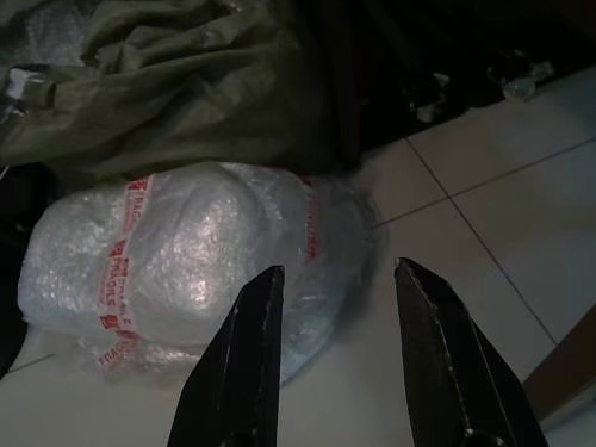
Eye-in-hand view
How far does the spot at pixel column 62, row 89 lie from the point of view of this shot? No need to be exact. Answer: 0.61 m
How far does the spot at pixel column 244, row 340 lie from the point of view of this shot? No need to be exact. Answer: 0.08 m
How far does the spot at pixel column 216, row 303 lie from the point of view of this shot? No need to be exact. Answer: 0.60 m
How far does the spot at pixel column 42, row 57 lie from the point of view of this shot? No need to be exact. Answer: 0.71 m
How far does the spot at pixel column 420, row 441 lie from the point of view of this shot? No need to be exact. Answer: 0.09 m
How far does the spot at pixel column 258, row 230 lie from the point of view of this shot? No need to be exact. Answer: 0.63 m
